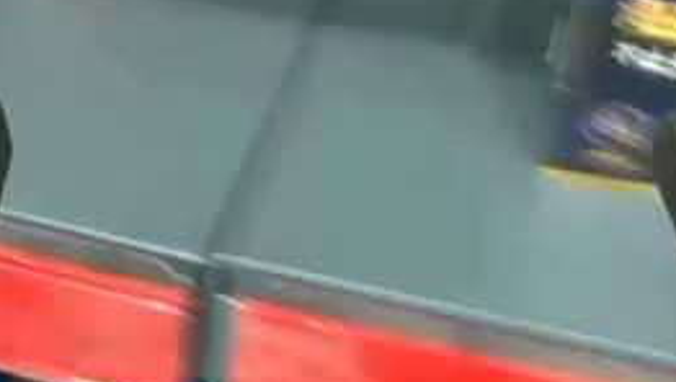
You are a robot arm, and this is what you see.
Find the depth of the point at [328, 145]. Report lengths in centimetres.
around 26.6 cm
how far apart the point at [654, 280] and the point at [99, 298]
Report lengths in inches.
around 6.0 in
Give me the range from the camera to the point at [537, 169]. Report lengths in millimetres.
around 261 mm
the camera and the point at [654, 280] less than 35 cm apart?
yes
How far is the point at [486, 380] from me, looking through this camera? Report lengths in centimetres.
around 22.0 cm
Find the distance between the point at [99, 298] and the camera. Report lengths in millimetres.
around 234 mm
